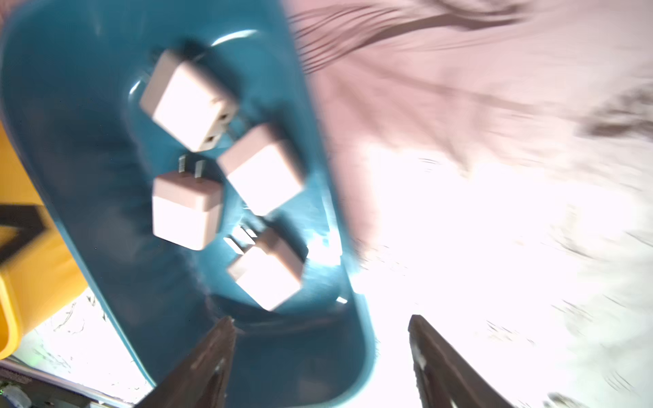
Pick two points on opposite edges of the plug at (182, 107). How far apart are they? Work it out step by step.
Actual span ≈ 4.5 cm
Edges: (166, 131), (208, 72)
Apparent span = √((208 - 166)² + (131 - 72)²) = 72 px
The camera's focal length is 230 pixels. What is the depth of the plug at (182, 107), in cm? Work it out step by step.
Distance = focal length × actual span / apparent span = 230 × 4.5 / 72 = 14.4 cm
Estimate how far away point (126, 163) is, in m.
0.183
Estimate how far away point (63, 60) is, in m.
0.140
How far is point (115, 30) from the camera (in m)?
0.145
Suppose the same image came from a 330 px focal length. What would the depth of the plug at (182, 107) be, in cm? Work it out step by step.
Distance = focal length × actual span / apparent span = 330 × 4.5 / 72 = 20.6 cm
